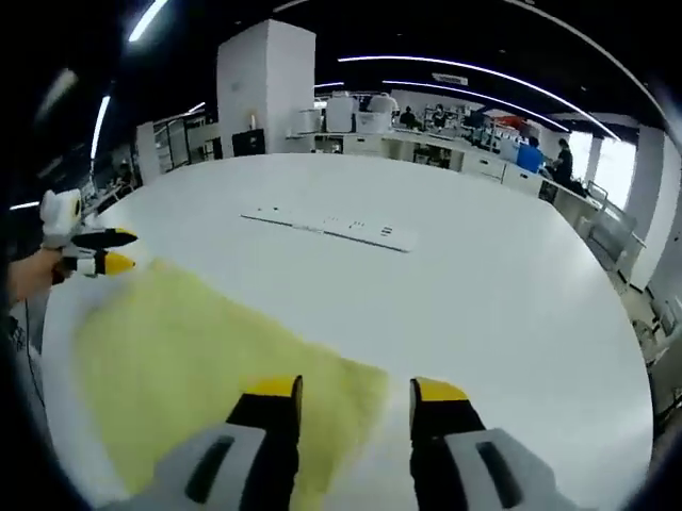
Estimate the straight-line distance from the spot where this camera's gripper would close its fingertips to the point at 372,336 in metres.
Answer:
0.047

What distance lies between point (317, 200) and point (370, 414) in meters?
0.361

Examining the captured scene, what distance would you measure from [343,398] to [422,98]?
652.3 cm

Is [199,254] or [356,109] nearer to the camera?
[199,254]

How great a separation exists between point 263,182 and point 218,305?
43.1 cm

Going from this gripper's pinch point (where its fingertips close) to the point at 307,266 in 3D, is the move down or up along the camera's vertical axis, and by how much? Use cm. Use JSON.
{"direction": "up", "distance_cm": 6.2}

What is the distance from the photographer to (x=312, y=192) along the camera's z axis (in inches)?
17.11

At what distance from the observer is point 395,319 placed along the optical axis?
0.616 feet

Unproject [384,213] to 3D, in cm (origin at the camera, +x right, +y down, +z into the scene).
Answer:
(5.3, -9.7, 35.5)

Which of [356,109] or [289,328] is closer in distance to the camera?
[289,328]

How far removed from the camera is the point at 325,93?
14.877 feet

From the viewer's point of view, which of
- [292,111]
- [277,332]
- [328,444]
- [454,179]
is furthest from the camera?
[292,111]

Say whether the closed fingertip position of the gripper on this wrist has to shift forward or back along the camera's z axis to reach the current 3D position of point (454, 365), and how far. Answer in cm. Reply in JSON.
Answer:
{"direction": "forward", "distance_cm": 2.3}

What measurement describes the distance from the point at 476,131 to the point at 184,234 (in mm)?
5709

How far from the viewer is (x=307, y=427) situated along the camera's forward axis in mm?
112

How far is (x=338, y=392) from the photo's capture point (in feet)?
0.435

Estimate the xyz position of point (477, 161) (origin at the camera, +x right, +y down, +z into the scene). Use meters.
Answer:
(1.113, -0.989, 1.578)

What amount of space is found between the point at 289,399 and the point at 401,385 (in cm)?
8.9

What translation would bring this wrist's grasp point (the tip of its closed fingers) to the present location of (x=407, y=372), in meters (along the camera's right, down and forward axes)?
(0.029, 0.017, 0.021)

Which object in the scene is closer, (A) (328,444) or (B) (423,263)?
(A) (328,444)

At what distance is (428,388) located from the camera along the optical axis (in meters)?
0.089

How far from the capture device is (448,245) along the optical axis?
0.285 meters

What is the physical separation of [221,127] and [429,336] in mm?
3287

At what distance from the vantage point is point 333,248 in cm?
27.2

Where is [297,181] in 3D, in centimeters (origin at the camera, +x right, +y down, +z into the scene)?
(-13.1, -22.4, 50.7)

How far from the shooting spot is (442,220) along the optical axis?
0.346m

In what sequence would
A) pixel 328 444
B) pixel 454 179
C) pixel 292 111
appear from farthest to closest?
1. pixel 292 111
2. pixel 454 179
3. pixel 328 444
